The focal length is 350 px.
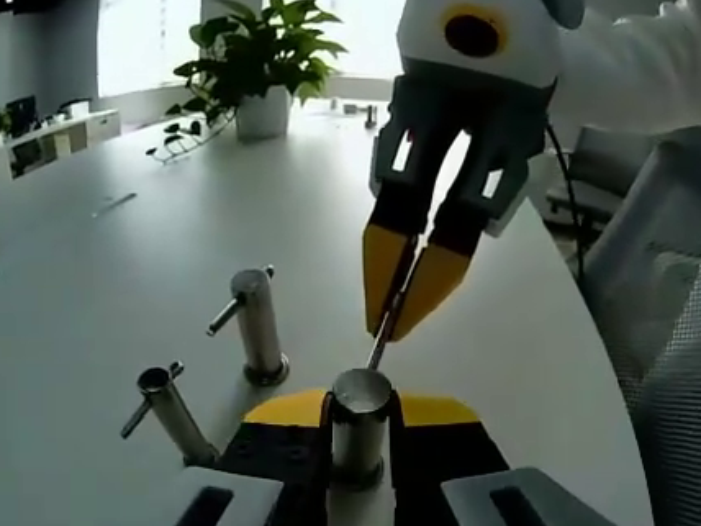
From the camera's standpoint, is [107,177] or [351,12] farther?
[351,12]

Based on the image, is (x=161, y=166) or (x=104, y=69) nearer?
(x=161, y=166)

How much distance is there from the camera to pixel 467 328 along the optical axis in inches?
8.96

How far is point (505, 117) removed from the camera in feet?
0.469

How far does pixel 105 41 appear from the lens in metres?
2.581

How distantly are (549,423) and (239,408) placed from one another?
0.169 meters

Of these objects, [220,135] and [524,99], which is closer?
[524,99]

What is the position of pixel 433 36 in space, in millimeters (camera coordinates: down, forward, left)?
(-94, 120, -35)

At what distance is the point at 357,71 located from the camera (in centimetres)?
219.7

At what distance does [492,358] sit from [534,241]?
200 mm

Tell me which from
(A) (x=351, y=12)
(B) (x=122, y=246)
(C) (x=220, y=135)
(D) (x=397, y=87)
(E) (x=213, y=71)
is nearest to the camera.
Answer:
(D) (x=397, y=87)

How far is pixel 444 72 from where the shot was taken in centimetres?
13.9

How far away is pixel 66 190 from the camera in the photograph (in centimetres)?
46.4

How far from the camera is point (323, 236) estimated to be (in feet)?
1.111

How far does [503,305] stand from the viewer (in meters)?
0.250

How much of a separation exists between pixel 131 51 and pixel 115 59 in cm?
31.4

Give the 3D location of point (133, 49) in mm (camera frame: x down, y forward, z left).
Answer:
(-2171, 2577, 2291)

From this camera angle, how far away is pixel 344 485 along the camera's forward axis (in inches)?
5.24

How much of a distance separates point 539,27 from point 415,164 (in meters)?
0.084

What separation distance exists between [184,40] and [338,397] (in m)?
3.458

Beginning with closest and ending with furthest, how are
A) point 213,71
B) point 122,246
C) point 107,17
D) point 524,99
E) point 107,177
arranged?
point 524,99, point 122,246, point 107,177, point 213,71, point 107,17

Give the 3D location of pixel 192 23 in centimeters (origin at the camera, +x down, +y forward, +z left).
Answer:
(-211.9, 232.6, 144.1)

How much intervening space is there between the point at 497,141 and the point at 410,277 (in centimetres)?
7.5
